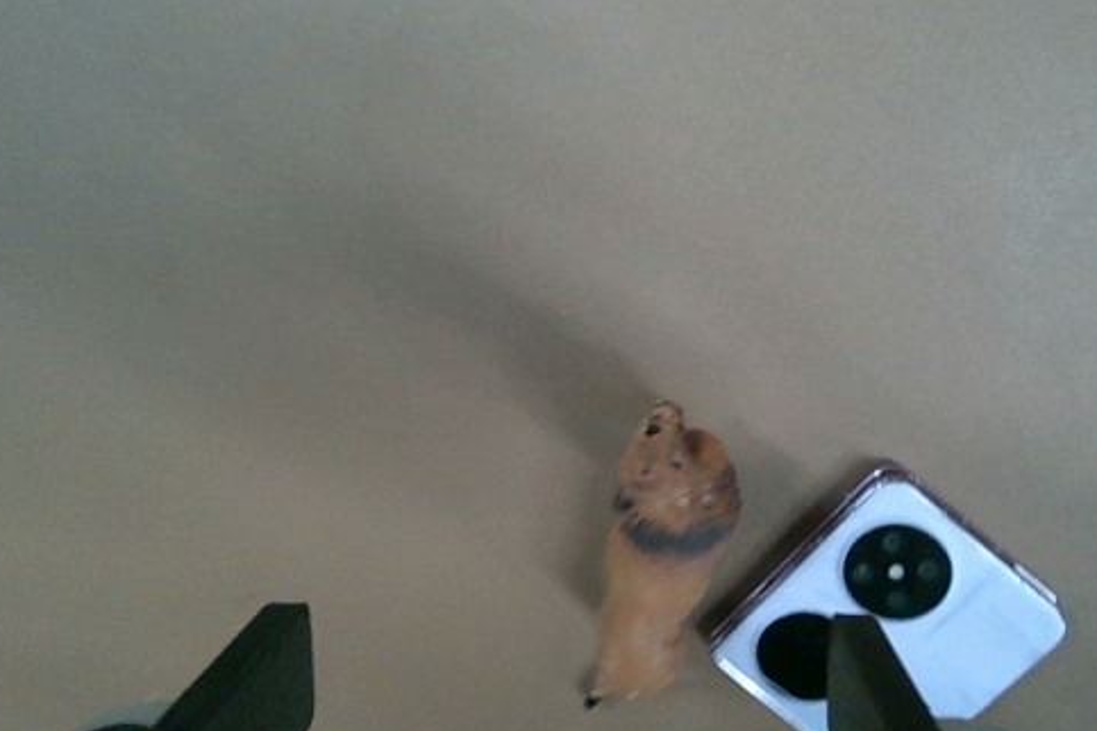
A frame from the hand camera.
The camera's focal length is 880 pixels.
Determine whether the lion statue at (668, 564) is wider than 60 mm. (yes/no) No
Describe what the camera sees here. A small tan and brown animal figure, which looks like a lion, sits on a plain brownish surface next to a white folding phone or similar device with two round black areas. Two dark gripper fingers reach in from the bottom edge, and a long soft shadow stretches up and to the left.
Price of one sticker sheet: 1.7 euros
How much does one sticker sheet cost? One sticker sheet costs 1.7 euros.
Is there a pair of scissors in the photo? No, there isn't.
